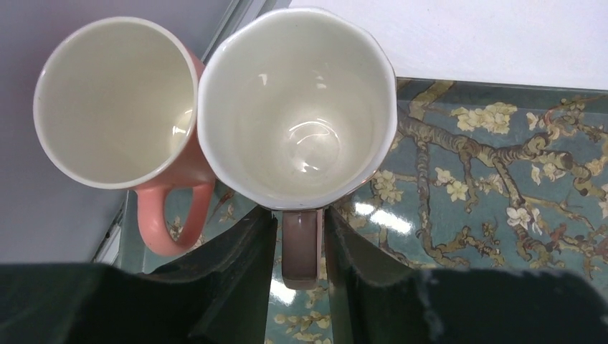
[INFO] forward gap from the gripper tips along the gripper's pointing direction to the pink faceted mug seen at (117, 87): 6cm
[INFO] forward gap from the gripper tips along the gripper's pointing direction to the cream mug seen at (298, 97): 4cm
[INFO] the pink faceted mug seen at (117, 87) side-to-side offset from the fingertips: left 10cm
